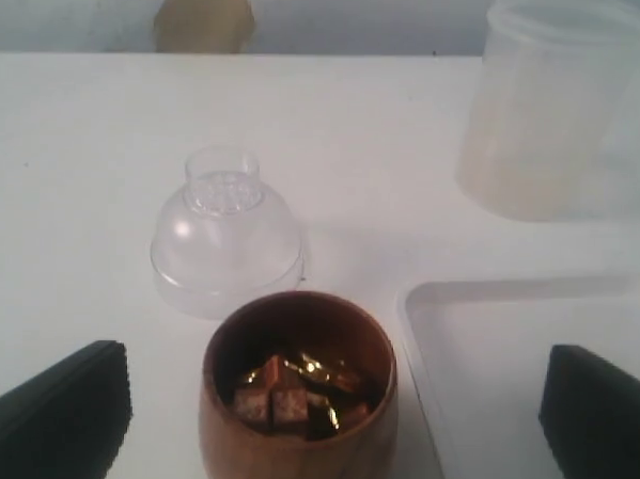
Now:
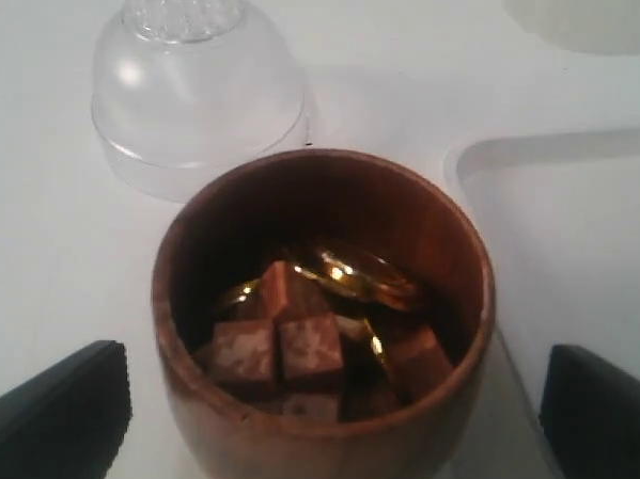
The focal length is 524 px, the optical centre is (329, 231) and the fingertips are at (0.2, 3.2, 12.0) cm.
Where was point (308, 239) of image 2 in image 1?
[295, 346]
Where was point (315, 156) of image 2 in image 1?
[301, 295]
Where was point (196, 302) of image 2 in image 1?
[223, 380]
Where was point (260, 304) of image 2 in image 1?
[262, 381]
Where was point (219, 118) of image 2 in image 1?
[239, 262]
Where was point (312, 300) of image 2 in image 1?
[293, 380]
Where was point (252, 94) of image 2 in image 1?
[264, 246]
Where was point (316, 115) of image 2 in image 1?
[310, 259]
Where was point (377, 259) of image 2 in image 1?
[340, 362]
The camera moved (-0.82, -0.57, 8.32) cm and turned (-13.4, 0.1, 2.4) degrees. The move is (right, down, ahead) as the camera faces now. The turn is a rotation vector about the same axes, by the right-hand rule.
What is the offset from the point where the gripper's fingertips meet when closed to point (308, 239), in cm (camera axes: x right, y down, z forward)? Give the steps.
Same point in image 1: (295, 346)
Lens distortion: small, but the parallax is too slight for a reliable depth
Depth by eye: about 13.4 cm
Right of the camera = (x - centre x) * depth / focal length = (308 - 329) * 13.4 / 524 = -0.5 cm
Down from the camera = (y - centre y) * depth / focal length = (239 - 231) * 13.4 / 524 = 0.2 cm
From the fingertips = (right, down, depth) - fingertips = (-0.5, 0.2, 13.4) - (0.2, 3.2, 12.0) = (-0.7, -3.0, 1.4) cm
Would closing now pinch that exact spot? no
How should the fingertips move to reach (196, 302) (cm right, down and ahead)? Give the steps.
Same point in image 1: (223, 380)
Lens distortion: small
With the camera's turn undone = (223, 380) rotated by (13.4, -0.1, -2.4) degrees = (230, 258)
Shift in y = 258 - 302 = -44 px
Pixels from centre = 258 - 231 = 27 px
Depth = (focal length * move down - pixels from centre * move ahead) / shift = (524 * (-0.57) - 27 * 8.32) / (-44) = (-298.68 - 224.64) / (-44) = -523.32 / (-44) = 11.9 cm
Right of the camera = (x - centre x) * depth / focal length = (196 - 329) * 11.9 / 524 = -3.0 cm
Down from the camera = (y - centre y) * depth / focal length = (302 - 231) * 11.9 / 524 = 1.6 cm
From the fingertips = (right, down, depth) - fingertips = (-3.0, 1.6, 11.9) - (0.2, 3.2, 12.0) = (-3.2, -1.6, -0.1) cm
Would closing now pinch that exact spot? maybe
